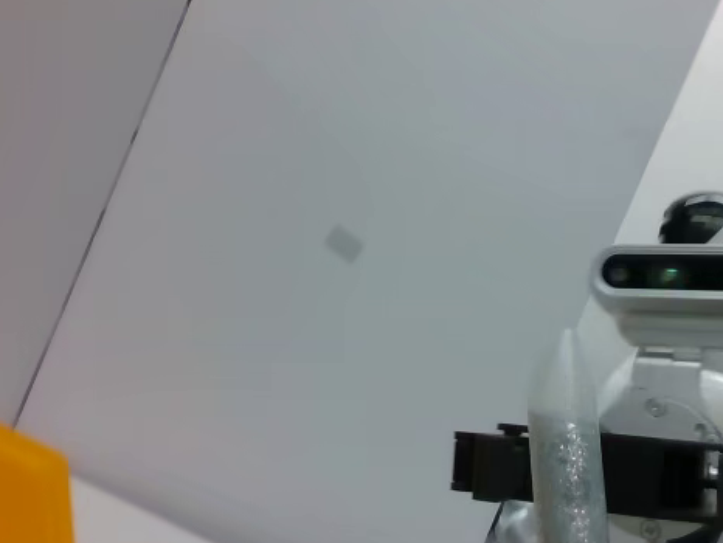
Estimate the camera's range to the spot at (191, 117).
80.0 cm

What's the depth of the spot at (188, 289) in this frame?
80.1 cm

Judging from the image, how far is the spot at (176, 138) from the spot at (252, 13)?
12.2 cm

